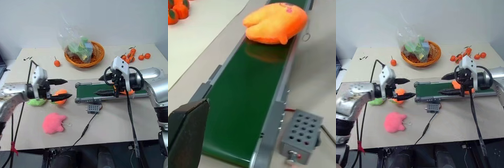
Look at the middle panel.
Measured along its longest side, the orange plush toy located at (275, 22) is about 10 cm.
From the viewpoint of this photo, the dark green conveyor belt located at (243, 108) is 22 cm away.
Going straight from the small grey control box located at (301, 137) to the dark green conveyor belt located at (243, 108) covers 8 cm.
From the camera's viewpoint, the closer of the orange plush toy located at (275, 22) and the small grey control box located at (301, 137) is the small grey control box.
